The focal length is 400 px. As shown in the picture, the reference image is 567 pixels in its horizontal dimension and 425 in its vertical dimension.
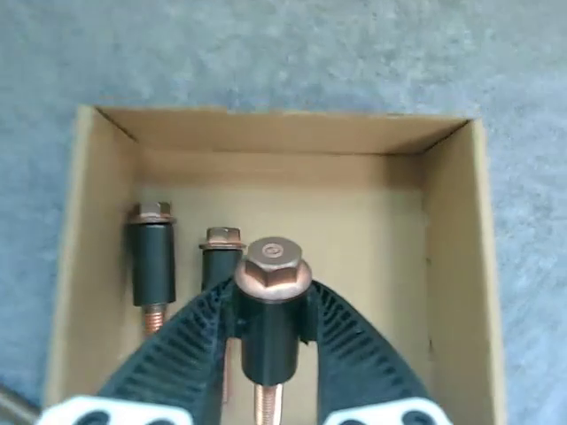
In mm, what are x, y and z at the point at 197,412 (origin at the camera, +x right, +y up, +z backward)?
(-18, -37, -75)

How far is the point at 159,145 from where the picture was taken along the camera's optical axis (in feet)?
0.617

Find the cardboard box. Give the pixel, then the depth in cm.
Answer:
[284,120], 15.9 cm

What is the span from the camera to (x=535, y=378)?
191 millimetres

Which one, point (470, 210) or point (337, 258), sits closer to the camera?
point (470, 210)

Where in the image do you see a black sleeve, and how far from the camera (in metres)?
[269,329], 0.112 metres

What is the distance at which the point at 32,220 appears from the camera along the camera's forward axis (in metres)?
0.189

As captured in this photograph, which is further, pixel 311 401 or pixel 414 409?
pixel 311 401

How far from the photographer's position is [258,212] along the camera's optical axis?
7.64 inches

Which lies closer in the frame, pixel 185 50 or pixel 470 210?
pixel 470 210

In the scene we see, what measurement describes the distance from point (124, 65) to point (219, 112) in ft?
0.287

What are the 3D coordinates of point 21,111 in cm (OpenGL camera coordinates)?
(-13.5, 5.0, -19.7)

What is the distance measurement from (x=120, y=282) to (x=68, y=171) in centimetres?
6.3

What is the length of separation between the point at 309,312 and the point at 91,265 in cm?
8.7

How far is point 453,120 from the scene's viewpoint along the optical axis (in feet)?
0.521

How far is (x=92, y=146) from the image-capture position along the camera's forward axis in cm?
14.6

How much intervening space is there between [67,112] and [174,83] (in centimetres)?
5.4

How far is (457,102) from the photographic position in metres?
0.213

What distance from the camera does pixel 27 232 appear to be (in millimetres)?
188
